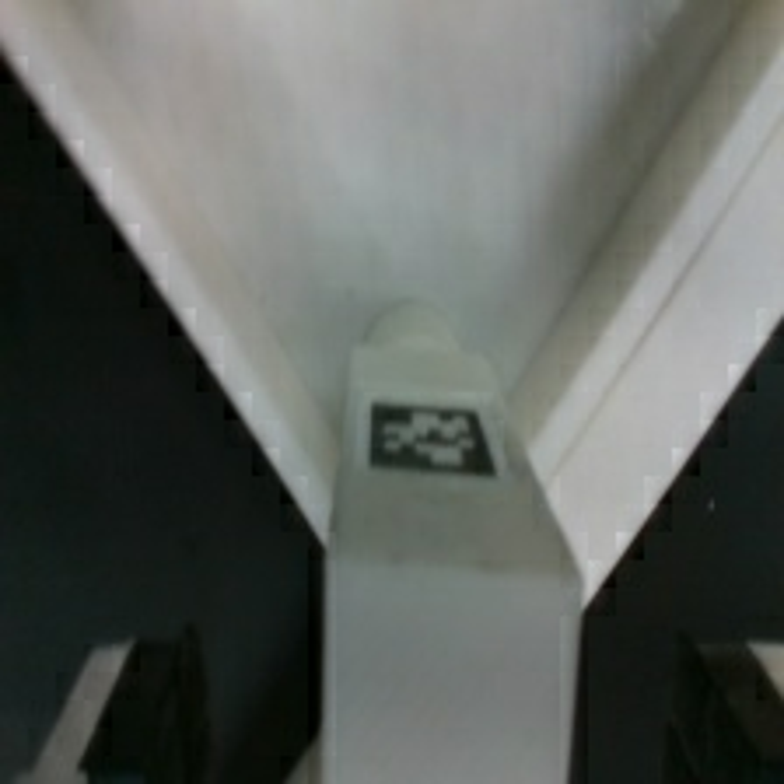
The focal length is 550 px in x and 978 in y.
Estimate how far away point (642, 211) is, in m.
0.139
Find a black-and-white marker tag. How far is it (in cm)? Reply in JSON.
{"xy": [400, 435], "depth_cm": 9.9}
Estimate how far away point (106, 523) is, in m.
0.162
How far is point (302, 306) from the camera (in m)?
0.153
